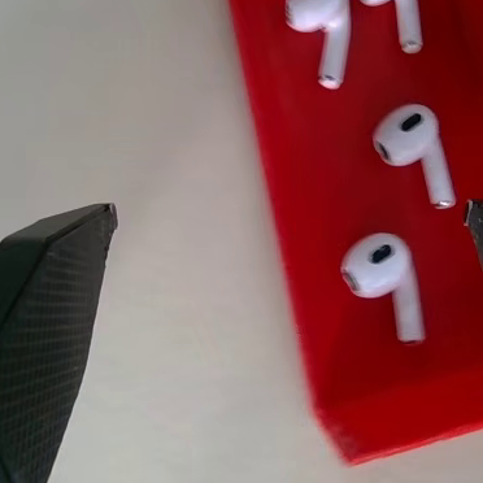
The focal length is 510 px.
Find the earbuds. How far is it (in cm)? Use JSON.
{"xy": [413, 138], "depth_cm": 17.2}
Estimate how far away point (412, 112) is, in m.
0.17
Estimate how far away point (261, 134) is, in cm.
17.3
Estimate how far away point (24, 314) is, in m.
0.06
